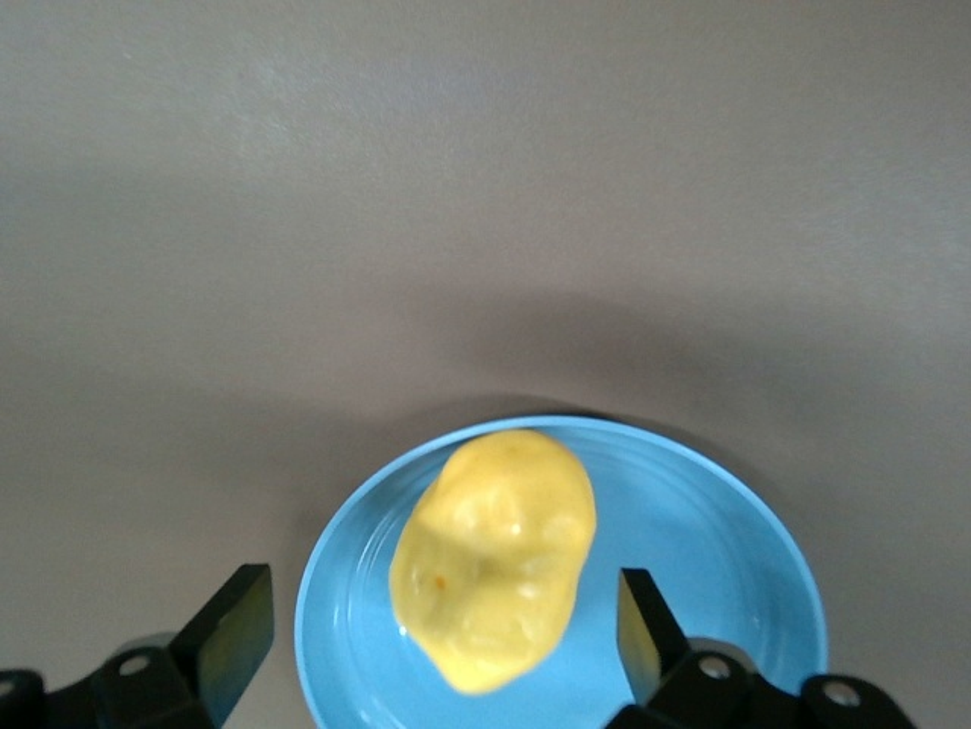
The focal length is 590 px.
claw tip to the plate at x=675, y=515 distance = 9.5 centimetres
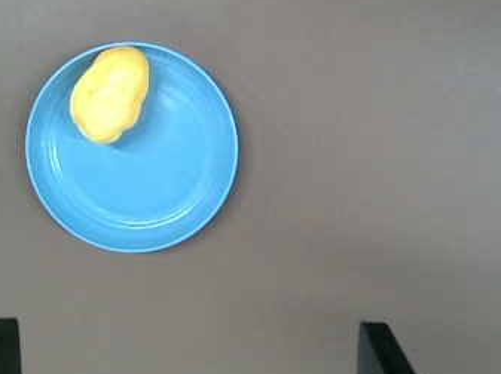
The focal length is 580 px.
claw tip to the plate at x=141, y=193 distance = 39.6 centimetres
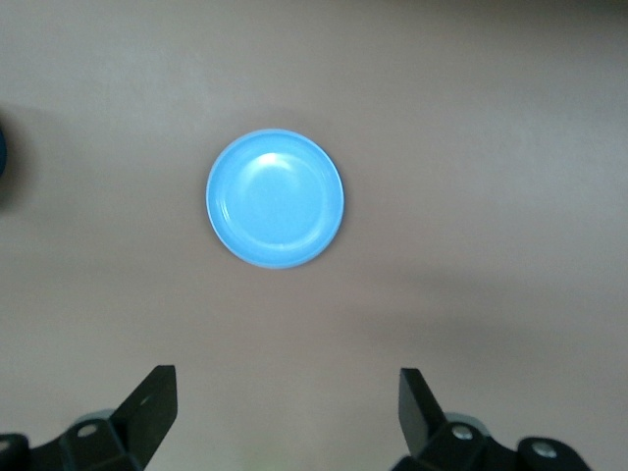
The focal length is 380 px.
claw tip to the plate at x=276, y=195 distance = 41.6 centimetres
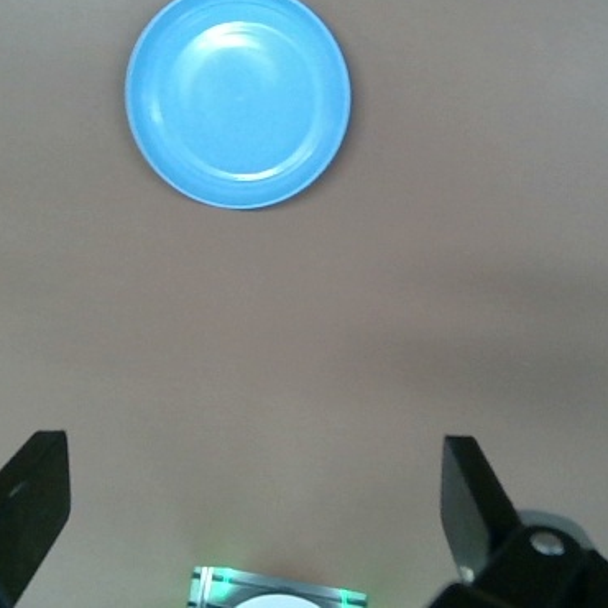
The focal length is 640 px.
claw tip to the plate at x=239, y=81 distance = 44.7 centimetres
